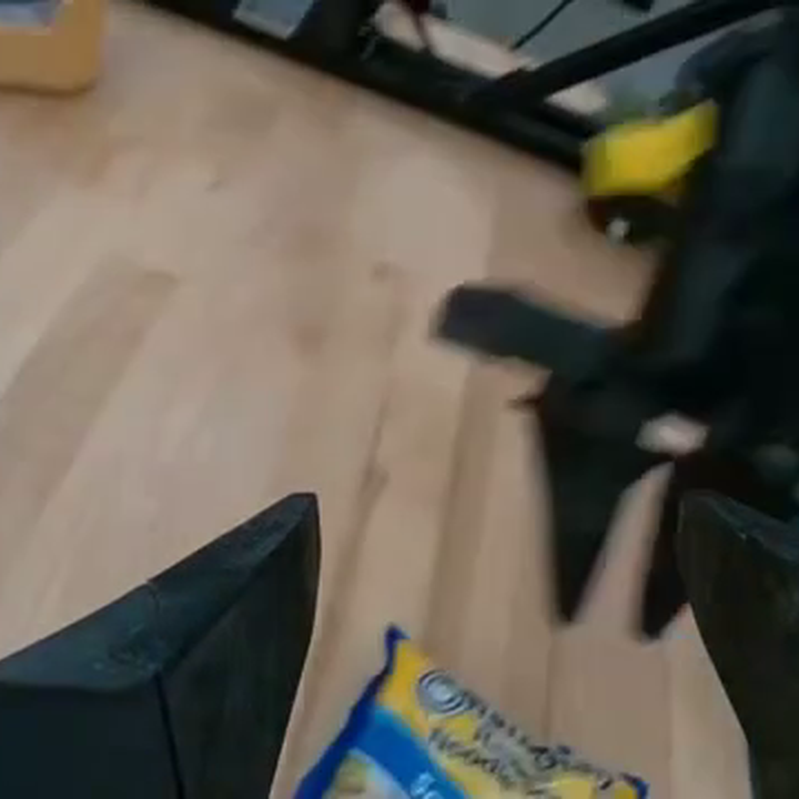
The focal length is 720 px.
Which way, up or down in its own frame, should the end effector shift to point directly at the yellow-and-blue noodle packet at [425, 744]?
down
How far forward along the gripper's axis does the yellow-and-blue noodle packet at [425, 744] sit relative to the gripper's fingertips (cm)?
12.6 cm
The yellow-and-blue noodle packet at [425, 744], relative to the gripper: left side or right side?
left
